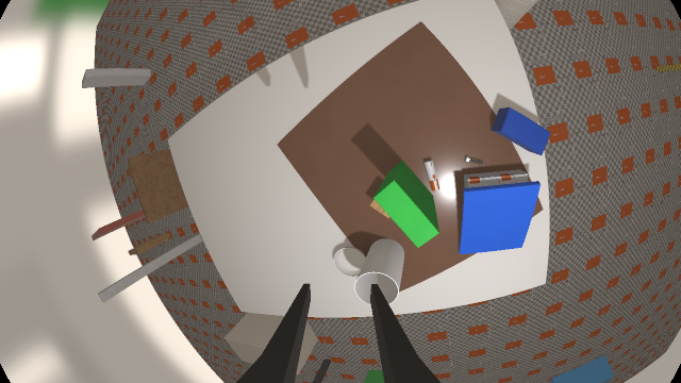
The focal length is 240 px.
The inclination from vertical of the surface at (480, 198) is 69 degrees.
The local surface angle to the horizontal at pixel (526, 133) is 0 degrees.
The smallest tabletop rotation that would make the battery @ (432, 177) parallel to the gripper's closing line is 69 degrees.
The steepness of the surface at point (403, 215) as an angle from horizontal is 0 degrees.
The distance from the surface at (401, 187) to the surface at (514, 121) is 8.1 in.
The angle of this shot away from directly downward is 25 degrees.
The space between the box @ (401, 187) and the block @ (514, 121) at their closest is 5.8 in.
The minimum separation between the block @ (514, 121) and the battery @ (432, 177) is 4.5 in.
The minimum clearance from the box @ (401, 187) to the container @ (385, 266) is 3.1 in.
